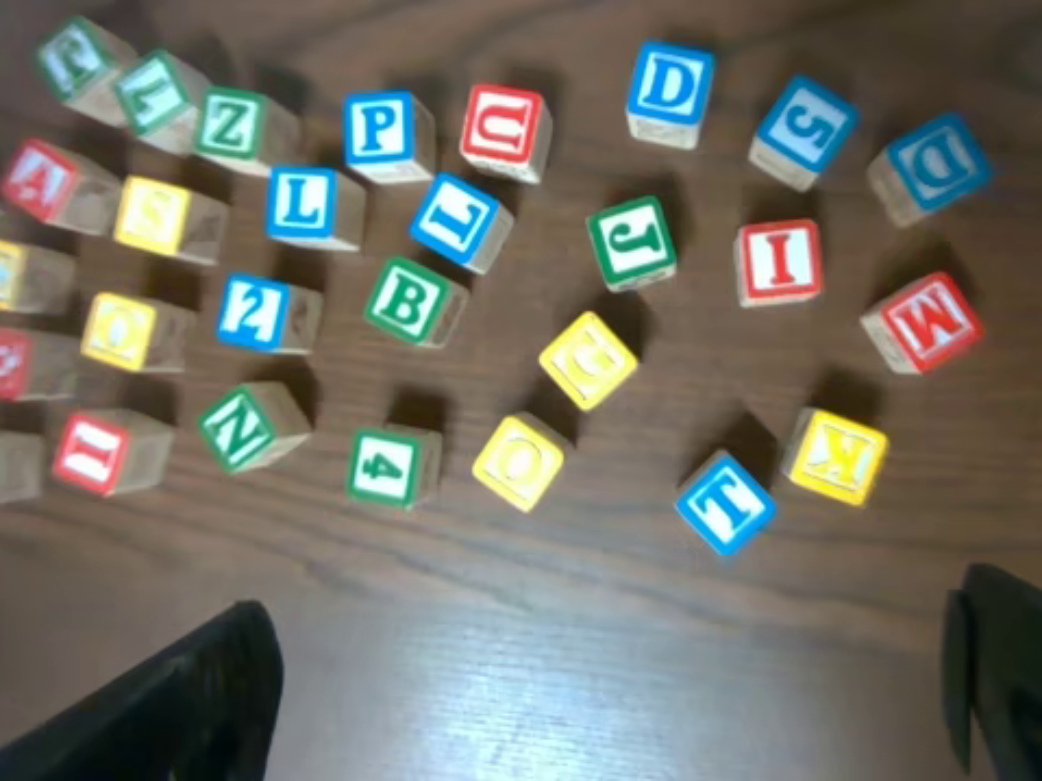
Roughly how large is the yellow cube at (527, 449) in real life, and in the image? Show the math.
Real size ≈ 3.3 cm
Edge pixels: (498, 492), (544, 426)
Size in the image = √((544 - 498)² + (492 - 426)²) = 80 px
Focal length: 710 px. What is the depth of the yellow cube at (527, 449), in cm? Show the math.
Distance from the camera = focal length · real size / size in the image = 710 · 3.3 / 80 = 29.3 cm
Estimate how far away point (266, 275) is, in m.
0.336
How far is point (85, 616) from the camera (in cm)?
34.9
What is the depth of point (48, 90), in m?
0.348
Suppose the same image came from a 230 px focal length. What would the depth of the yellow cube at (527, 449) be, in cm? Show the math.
Distance from the camera = focal length · real size / size in the image = 230 · 3.3 / 80 = 9.5 cm
